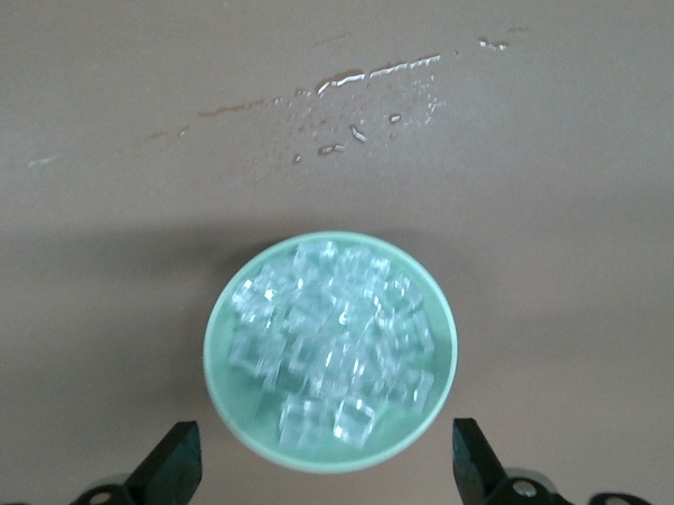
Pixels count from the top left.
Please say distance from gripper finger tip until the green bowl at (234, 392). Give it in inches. About 3.8 inches
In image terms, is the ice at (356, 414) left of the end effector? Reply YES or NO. NO
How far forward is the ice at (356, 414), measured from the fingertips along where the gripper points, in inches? About 3.5 inches
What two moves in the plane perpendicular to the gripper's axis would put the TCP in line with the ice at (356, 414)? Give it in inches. 0.5 inches right, then 1.4 inches down
